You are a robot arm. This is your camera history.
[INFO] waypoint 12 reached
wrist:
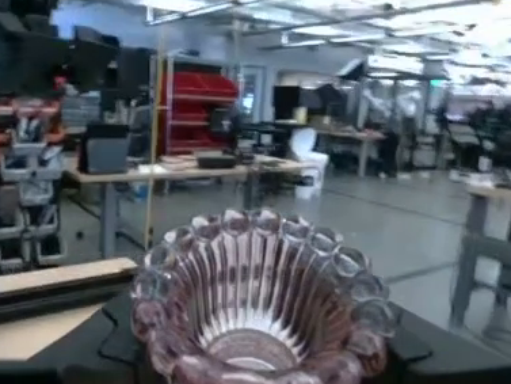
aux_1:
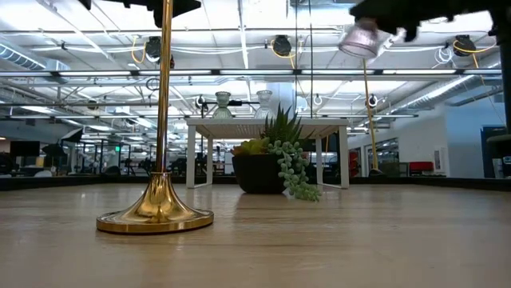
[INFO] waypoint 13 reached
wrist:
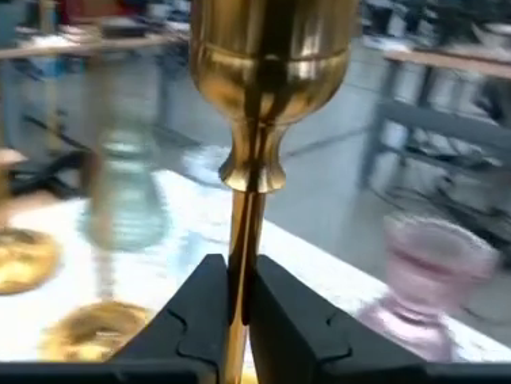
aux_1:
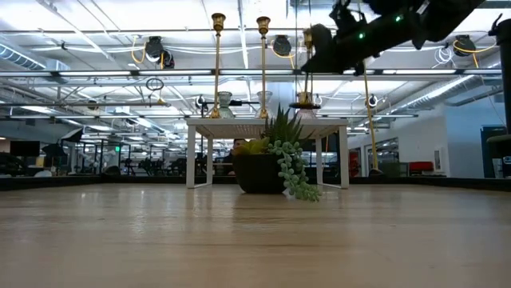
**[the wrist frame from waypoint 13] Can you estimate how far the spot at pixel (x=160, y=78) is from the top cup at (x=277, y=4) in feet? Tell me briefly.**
It comes to 10.4 feet.

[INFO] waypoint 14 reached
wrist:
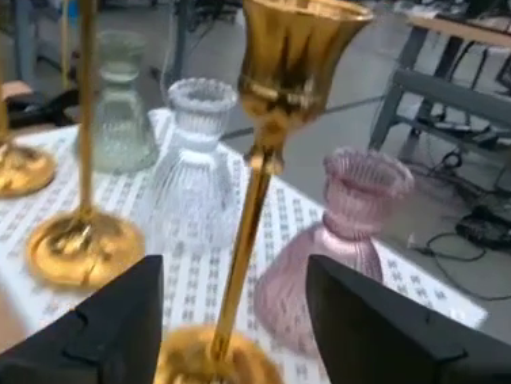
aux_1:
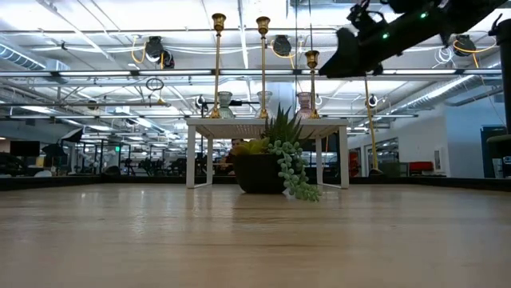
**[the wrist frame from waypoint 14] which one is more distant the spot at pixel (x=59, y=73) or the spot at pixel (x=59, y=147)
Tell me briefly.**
The spot at pixel (x=59, y=73) is the farther one.

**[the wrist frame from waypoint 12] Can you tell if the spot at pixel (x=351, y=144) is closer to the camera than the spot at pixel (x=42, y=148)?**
no

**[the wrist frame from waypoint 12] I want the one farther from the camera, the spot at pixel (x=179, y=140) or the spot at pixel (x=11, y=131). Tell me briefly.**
Probably the spot at pixel (x=179, y=140).

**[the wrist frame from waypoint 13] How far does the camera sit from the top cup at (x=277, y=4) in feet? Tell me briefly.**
0.2 feet, roughly.

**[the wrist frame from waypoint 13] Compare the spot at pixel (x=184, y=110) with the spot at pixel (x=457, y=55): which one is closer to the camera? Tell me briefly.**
The spot at pixel (x=457, y=55) sits closer.

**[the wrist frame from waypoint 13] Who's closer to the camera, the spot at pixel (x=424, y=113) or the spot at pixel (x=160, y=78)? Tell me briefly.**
The spot at pixel (x=424, y=113) sits closer.

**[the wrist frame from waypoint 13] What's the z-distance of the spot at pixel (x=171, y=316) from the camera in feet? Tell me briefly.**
Estimated at 0.2 feet.

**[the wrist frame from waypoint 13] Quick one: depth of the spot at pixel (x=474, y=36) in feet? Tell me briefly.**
About 8.4 feet.

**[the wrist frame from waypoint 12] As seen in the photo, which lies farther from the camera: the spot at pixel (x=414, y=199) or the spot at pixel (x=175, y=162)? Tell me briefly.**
The more distant is the spot at pixel (x=414, y=199).

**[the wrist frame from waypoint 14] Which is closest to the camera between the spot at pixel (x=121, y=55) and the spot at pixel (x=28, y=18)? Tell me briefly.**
Closer: the spot at pixel (x=121, y=55)

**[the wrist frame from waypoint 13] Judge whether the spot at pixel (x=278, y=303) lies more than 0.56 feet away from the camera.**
no

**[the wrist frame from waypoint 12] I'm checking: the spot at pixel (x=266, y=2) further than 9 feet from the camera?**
yes

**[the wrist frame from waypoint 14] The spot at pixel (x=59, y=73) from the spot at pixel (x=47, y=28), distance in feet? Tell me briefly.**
Estimated: 3.0 feet.

